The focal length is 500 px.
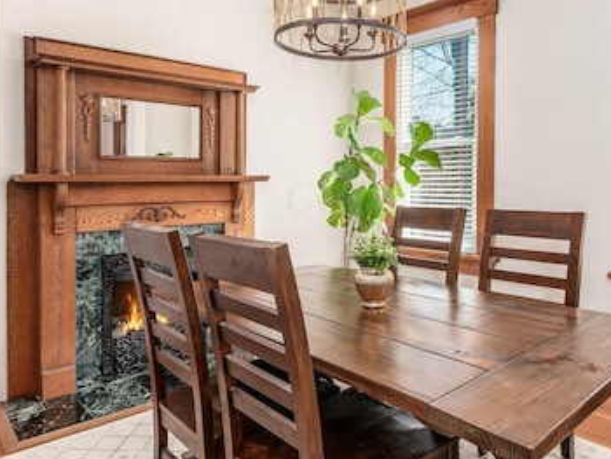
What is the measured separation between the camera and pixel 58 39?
3.11 meters

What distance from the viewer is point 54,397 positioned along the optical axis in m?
3.10

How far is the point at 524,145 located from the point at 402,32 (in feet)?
5.32

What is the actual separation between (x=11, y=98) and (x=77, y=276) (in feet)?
3.43

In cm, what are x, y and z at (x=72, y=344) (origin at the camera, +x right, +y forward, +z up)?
(-126, 315, -63)

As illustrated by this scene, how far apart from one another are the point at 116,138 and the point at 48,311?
1.06m

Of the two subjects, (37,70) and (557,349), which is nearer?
(557,349)

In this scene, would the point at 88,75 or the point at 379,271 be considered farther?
the point at 88,75

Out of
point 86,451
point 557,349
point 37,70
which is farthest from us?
point 37,70

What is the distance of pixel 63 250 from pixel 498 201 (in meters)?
2.71

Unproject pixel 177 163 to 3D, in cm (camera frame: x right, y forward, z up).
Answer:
(-82, 355, 46)

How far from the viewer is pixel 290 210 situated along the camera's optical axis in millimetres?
4291

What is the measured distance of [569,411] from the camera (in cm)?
98

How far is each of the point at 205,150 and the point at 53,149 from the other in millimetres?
918

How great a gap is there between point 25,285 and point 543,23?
348cm

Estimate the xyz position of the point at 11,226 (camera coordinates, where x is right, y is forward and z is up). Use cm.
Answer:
(-156, 307, 4)

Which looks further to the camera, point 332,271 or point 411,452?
point 332,271

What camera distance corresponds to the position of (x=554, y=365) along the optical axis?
3.99 feet

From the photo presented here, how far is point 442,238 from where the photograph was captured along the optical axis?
400 cm

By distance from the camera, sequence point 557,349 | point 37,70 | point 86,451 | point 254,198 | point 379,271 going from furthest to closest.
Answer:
point 254,198 > point 37,70 > point 86,451 > point 379,271 > point 557,349

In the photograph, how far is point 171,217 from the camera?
11.4 feet

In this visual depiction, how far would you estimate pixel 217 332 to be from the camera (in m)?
1.40

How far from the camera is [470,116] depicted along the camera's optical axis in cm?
358
